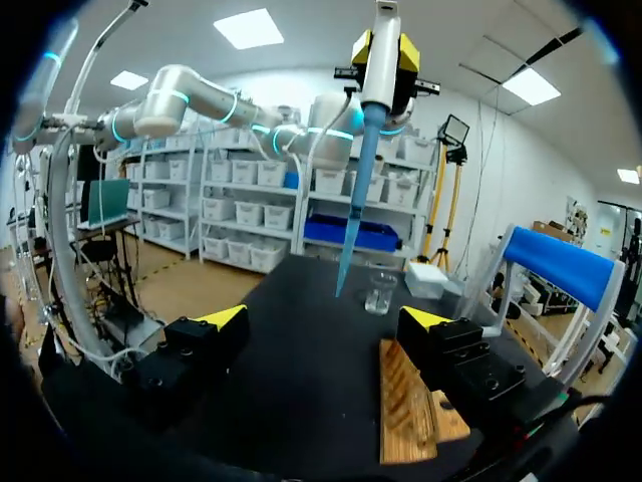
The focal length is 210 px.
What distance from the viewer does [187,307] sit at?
137.2 cm

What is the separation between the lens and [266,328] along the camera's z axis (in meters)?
0.359

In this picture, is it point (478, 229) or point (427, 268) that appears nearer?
point (427, 268)

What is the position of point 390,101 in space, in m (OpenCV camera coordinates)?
(0.049, -0.099, 0.130)

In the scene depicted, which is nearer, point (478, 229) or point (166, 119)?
point (166, 119)

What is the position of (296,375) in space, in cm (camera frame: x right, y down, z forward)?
(-4.2, 20.7, 26.2)

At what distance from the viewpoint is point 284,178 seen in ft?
6.349

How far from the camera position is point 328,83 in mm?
2104

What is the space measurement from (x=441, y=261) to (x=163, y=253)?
331.3 cm

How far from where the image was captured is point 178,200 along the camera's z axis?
2620 mm

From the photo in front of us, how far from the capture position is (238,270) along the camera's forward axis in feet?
7.232

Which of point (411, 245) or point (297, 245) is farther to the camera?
point (411, 245)

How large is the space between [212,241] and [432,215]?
2228 millimetres

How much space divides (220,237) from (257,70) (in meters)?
2.303

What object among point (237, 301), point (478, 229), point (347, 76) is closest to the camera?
point (347, 76)

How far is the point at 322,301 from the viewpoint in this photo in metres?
0.491

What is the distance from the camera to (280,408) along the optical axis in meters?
0.198

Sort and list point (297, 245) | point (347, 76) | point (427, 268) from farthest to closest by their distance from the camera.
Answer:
point (297, 245) → point (427, 268) → point (347, 76)

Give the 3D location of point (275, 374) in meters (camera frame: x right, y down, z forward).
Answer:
(-0.073, 0.205, 0.257)

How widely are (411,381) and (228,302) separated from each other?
5.664 ft

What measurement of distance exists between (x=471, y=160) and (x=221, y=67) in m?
3.541

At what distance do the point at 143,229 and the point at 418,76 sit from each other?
4398 millimetres

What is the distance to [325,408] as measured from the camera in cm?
20.7
